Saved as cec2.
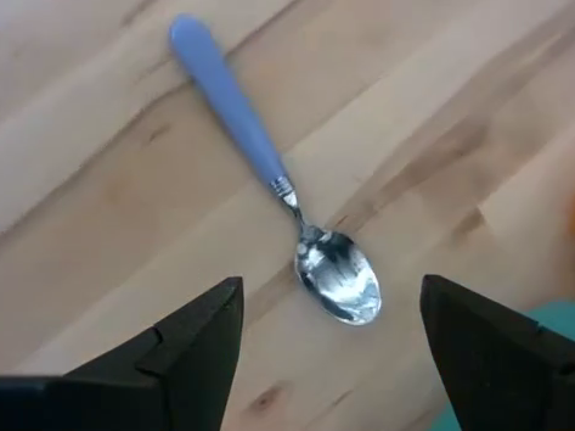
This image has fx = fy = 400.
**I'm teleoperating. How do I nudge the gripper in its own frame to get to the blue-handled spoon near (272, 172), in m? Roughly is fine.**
Left 0.02 m, up 0.01 m and forward 0.09 m

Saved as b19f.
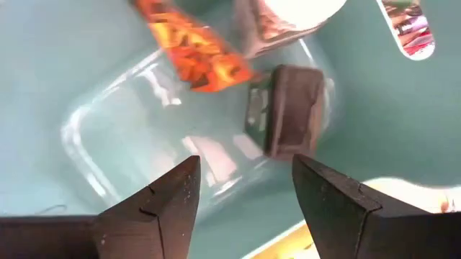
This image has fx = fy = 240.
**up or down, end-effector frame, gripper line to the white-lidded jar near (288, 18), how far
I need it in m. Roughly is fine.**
Up 0.07 m

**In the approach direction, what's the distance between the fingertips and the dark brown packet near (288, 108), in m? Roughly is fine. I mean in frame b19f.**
0.04 m

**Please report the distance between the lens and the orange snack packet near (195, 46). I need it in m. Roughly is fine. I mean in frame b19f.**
0.13 m

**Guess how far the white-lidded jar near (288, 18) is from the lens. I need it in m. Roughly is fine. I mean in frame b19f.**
0.11 m

